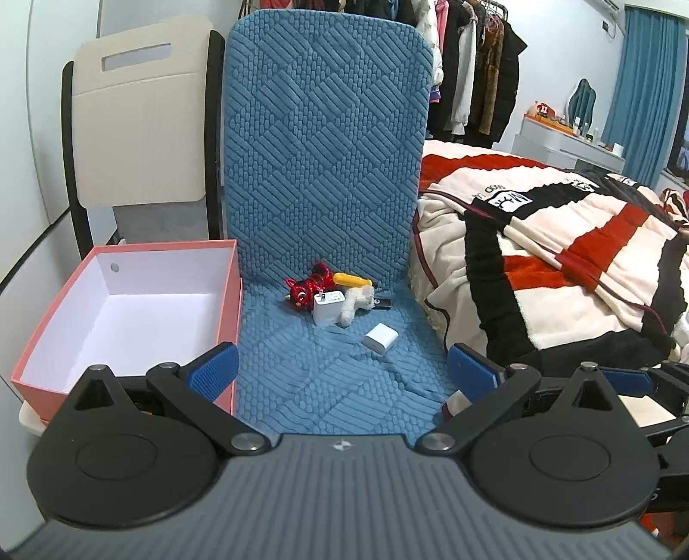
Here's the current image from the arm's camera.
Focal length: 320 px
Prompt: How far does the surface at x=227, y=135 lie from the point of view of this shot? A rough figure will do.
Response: 48cm

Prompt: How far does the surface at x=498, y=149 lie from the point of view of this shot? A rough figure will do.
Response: 210cm

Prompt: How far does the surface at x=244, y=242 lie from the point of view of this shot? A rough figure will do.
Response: 57cm

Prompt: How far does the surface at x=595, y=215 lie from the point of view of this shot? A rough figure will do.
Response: 64cm

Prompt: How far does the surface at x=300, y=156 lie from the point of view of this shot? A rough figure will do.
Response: 53cm

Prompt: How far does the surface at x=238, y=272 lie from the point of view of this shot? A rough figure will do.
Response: 57cm

